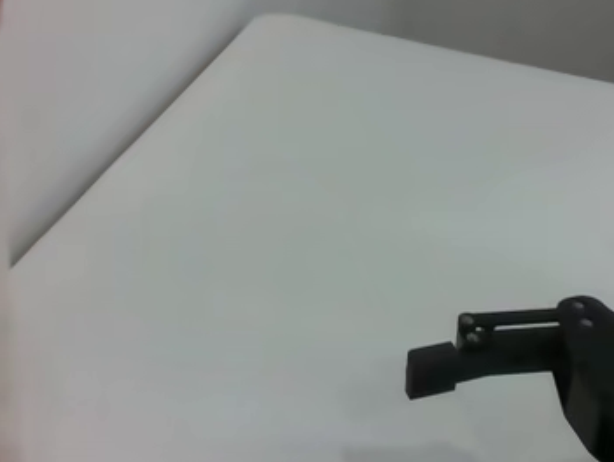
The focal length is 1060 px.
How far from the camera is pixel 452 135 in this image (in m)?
0.68

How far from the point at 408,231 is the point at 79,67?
7.58 inches

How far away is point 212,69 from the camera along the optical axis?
2.349 ft

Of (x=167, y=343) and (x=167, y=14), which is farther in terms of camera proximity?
(x=167, y=14)

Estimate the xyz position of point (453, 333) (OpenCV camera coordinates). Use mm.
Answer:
(72, 50, 517)

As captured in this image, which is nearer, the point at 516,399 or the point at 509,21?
the point at 516,399

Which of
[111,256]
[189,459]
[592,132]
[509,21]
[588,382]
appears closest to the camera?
[588,382]

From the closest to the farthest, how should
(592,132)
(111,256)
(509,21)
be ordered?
(111,256), (592,132), (509,21)

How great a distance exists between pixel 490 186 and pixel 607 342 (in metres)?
0.30

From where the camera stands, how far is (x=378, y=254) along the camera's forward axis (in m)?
0.56

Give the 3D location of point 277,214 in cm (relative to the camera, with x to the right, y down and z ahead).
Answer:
(-1.6, -0.9, 58.6)

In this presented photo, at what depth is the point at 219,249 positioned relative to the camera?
0.55 meters

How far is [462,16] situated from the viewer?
1.35 metres

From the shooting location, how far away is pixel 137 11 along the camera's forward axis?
0.60 meters

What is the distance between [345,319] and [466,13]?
904 millimetres

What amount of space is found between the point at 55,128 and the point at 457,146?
25.2 centimetres

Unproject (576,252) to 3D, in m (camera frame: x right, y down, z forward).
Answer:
(0.148, 0.012, 0.583)

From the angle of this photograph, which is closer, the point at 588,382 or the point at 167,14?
the point at 588,382

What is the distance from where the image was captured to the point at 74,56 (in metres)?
0.54

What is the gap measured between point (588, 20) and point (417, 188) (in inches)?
30.87

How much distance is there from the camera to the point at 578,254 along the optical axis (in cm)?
58.2

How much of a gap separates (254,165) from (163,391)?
0.636ft

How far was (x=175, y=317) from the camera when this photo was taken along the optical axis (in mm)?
506
